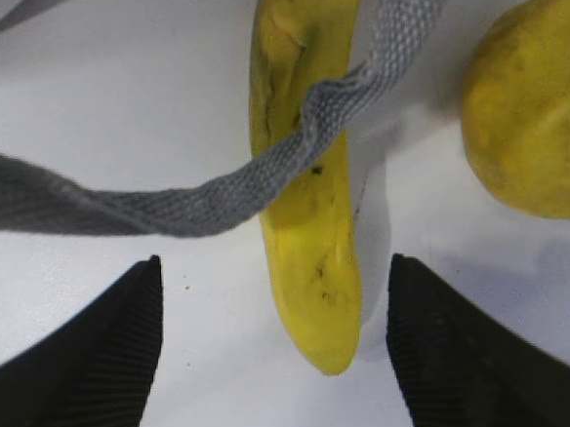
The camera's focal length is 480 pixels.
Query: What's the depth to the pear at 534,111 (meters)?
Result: 0.140 m
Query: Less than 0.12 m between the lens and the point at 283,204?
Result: No
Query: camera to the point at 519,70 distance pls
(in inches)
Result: 5.7 in
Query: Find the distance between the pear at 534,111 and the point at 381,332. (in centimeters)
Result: 11.5 cm
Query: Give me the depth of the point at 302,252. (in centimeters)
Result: 16.4 cm
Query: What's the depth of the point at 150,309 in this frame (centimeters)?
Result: 10.8 cm
